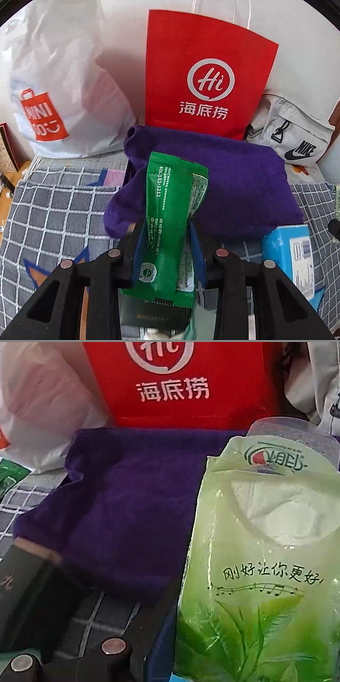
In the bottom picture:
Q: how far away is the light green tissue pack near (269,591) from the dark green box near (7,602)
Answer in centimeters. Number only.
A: 25.2
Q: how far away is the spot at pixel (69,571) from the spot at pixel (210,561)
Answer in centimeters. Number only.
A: 22.7
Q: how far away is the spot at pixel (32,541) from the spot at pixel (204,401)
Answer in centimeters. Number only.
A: 24.2
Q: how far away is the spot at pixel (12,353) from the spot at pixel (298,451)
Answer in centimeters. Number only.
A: 39.2
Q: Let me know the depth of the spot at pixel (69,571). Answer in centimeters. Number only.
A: 29.1
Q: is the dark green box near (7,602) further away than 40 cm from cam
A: no
